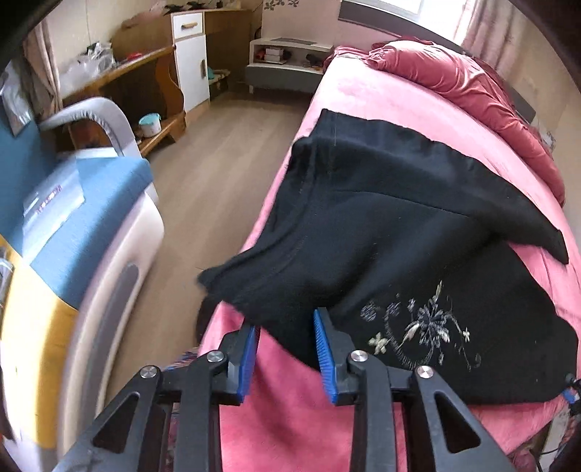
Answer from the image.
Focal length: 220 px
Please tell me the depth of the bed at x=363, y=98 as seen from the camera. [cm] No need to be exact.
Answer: 44 centimeters
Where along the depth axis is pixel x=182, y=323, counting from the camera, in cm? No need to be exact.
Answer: 57 centimeters
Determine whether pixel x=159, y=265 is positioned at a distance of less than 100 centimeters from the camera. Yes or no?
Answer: Yes
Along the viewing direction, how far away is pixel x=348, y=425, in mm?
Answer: 112 millimeters
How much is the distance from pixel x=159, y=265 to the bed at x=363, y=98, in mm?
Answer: 784 millimeters
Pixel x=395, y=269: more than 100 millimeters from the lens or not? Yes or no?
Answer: Yes
